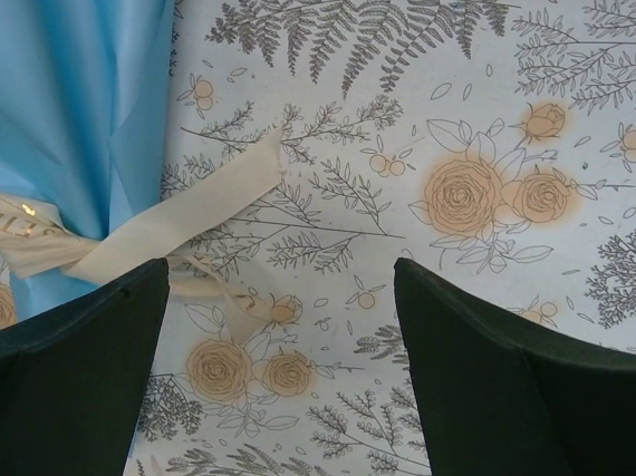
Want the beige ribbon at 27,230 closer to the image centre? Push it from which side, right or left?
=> left
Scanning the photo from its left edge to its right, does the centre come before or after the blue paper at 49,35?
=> after
